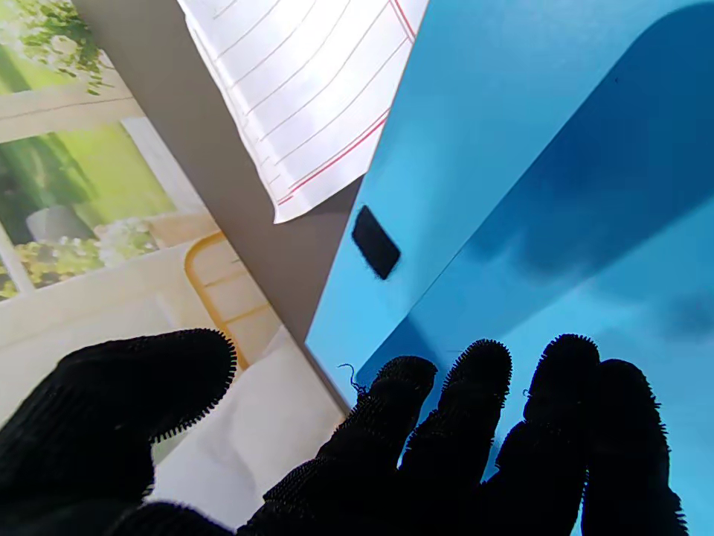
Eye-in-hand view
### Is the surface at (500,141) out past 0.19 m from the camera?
No.

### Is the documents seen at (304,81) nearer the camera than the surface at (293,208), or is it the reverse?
The documents seen at (304,81).

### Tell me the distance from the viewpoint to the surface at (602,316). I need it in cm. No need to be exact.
16 cm.

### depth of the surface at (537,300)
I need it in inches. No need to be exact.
7 in.

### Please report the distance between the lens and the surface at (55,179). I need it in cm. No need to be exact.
48 cm.

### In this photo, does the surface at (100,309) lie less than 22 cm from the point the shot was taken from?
No.

